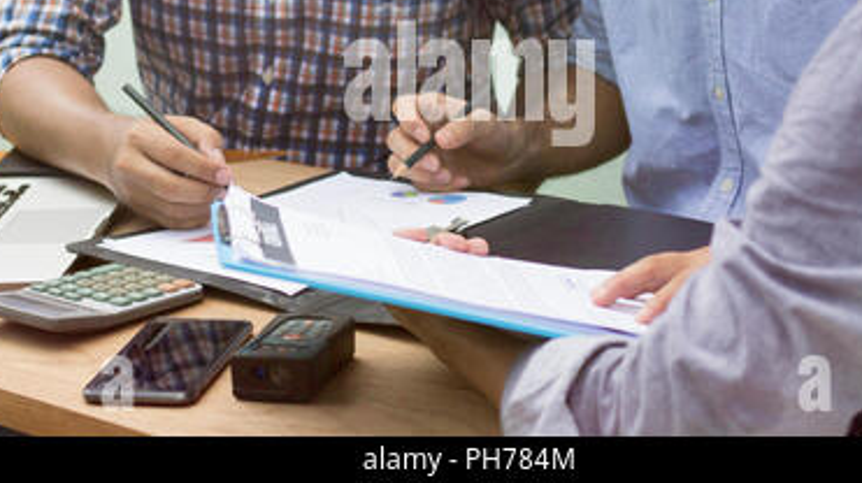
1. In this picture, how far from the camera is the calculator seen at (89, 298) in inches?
42.9 inches
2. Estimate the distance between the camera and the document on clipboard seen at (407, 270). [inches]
39.6 inches
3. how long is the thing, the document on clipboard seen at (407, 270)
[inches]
10.6 inches
